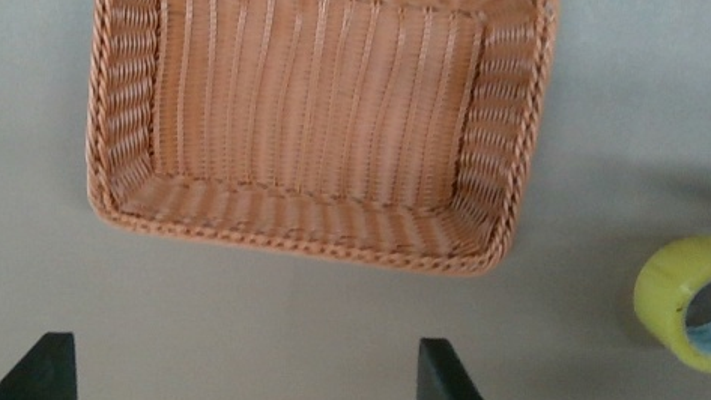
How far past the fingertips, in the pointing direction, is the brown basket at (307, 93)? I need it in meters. About 0.355 m.
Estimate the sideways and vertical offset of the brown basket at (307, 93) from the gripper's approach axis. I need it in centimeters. 3.0 cm to the right / 8.0 cm up.
